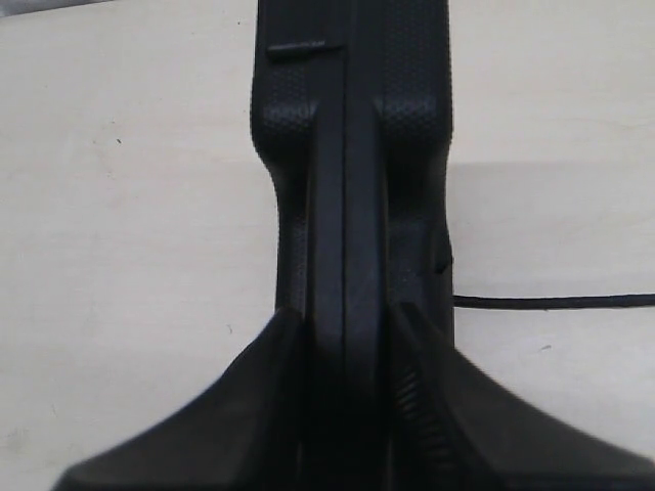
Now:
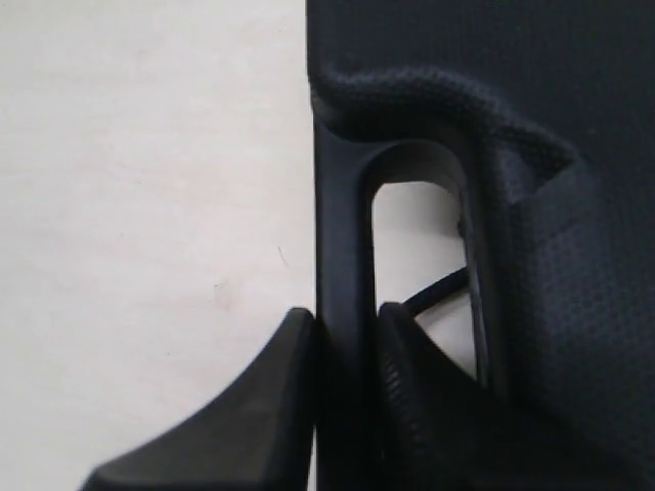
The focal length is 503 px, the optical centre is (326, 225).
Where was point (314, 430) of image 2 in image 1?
on the gripper
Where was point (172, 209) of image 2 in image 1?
out of view
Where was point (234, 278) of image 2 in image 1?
[22, 424]
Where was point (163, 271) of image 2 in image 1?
out of view
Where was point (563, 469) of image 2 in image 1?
on the gripper
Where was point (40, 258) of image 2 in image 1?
out of view
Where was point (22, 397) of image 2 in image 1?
out of view
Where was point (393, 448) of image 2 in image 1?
on the gripper
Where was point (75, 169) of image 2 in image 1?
out of view
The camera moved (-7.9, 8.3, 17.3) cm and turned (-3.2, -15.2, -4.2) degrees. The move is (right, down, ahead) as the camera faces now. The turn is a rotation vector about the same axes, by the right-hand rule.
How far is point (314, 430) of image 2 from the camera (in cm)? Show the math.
Same point in image 1: it moves with the camera, so can't triangulate
Depth by eye ≈ 10.5 cm
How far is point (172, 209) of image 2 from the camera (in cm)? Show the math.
Same point in image 1: out of view, so can't triangulate
Depth by eye ≈ 27.6 cm
